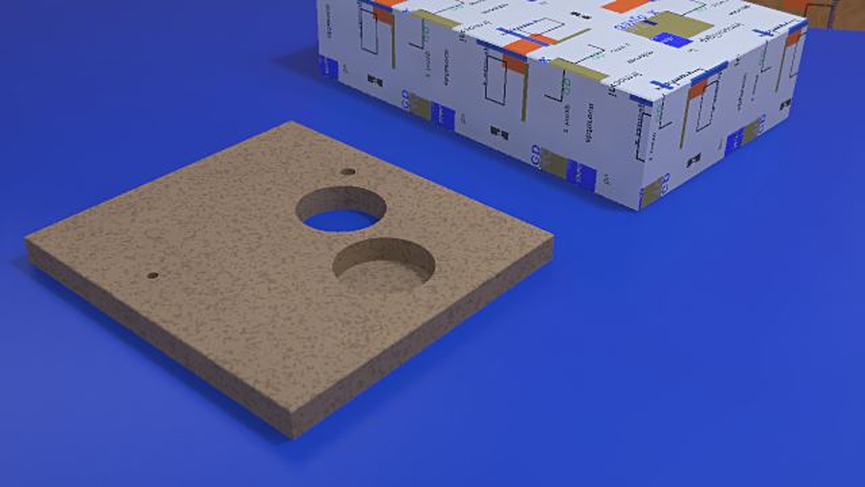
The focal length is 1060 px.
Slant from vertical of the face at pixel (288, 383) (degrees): 90°
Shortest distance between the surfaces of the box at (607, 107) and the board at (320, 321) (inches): 2 inches
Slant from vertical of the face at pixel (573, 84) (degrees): 0°
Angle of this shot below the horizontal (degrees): 32°
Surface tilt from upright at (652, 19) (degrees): 90°
